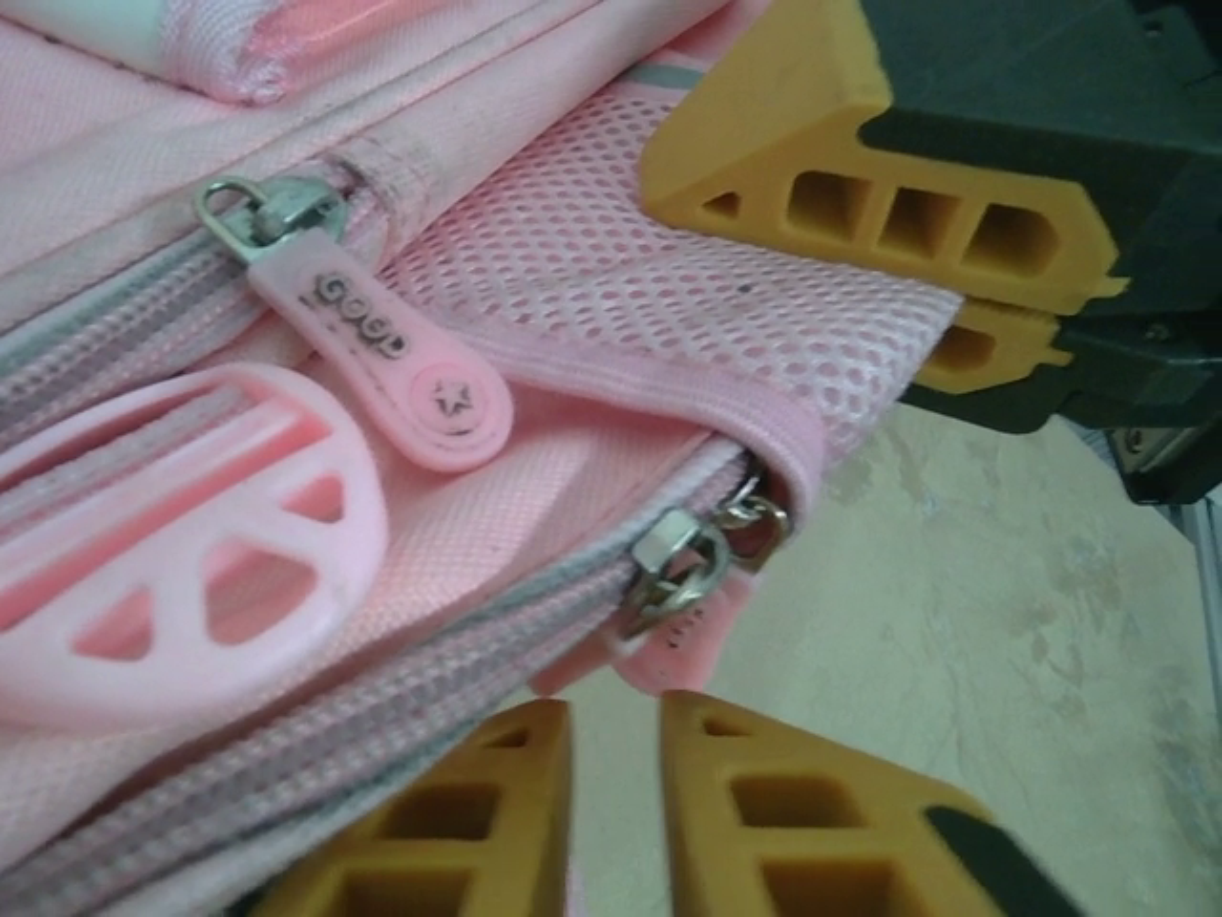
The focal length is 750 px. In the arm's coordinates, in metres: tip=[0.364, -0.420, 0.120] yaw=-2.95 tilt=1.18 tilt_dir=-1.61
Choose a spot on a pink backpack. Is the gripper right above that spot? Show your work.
Pink backpack: at (506, 524)
Going straight down, the gripper lands at: (619, 736)
Error right in the picture ~ -0.027 m
Error up in the picture ~ 0.005 m
Picture right, in the arm's axes = (cos(yaw), sin(yaw)) = (cos(-2.95), sin(-2.95)) = (-0.982, -0.190)
Picture up, in the arm's axes = (-sin(yaw), cos(yaw)) = (0.190, -0.982)
Move = error right * picture right + error up * picture up = -0.027 * (-0.982, -0.190) + 0.005 * (0.190, -0.982) = (0.027, 0.000) m
Target = tip + move = (0.364, -0.420) + (0.027, 0.000) = (0.391, -0.420) m
Length of the move = sqrt(0.027**2 + 0.000**2) = 0.027 m
Lined up (within 0.02 m)? 0.027 >= 0.02, so no
